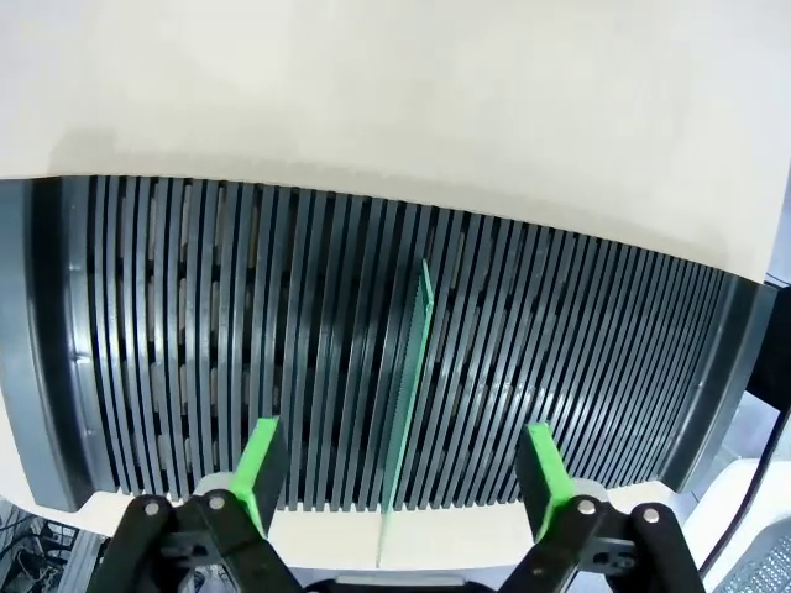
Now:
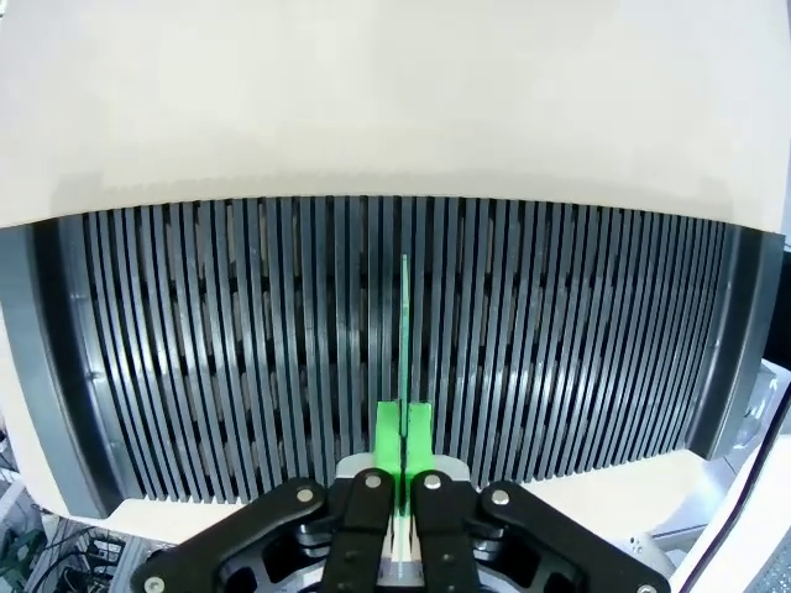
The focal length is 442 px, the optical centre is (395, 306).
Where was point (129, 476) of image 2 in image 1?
[103, 467]
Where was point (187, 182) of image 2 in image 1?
[208, 157]
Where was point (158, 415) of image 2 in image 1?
[145, 405]
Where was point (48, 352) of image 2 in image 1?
[33, 326]
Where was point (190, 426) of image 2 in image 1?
[179, 420]
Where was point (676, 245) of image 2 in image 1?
[674, 286]
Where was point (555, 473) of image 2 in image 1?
hidden
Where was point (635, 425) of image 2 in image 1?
[617, 455]
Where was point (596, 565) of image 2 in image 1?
on the gripper
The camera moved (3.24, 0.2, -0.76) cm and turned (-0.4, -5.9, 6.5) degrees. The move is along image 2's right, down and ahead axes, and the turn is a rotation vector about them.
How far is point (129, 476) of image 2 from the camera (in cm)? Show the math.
Match in image 1: (103, 467)
Lens distortion: too large to triangulate
Depth ≈ 22.8 cm
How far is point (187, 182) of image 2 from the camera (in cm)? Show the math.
Match in image 1: (208, 157)
Lens distortion: too large to triangulate
Depth ≈ 21.0 cm
